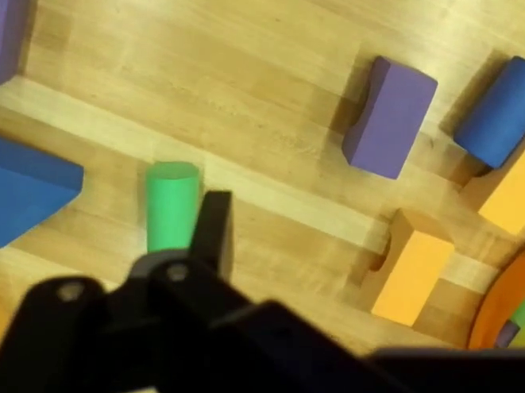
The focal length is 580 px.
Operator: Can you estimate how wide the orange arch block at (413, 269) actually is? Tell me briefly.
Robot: Approximately 4.3 cm.
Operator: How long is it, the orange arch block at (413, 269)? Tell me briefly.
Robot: My estimate is 8.5 cm.
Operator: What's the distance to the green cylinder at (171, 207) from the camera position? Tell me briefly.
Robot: Roughly 40.9 cm from the viewpoint.
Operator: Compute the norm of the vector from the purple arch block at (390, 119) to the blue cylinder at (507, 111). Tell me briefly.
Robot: The distance is about 8.4 cm.
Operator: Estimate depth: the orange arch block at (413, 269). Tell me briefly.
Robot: 43.5 cm, roughly.
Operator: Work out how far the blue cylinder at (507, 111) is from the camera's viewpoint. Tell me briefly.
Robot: The depth is 40.7 cm.
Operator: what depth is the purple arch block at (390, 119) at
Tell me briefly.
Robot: Somewhere near 39.8 cm.
